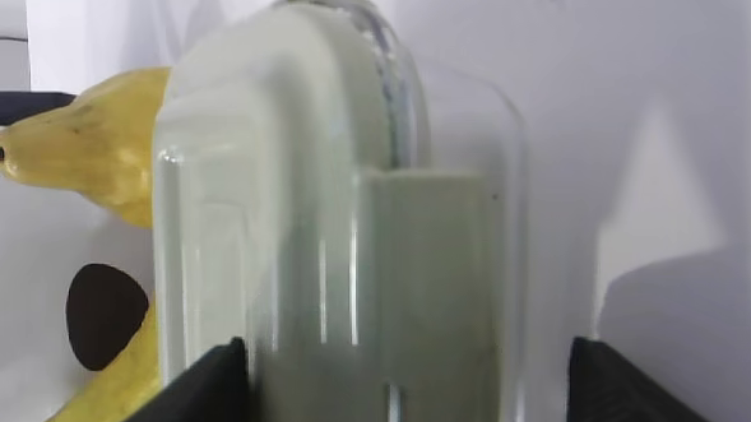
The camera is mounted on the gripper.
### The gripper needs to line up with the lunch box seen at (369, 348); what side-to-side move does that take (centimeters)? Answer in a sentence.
The sideways correction needed to align the end effector with the lunch box seen at (369, 348) is 0.6 centimetres to the left.

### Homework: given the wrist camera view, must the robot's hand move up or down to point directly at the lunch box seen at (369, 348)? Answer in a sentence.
Aiming the end effector at the lunch box seen at (369, 348) requires, in the camera image, a move up.

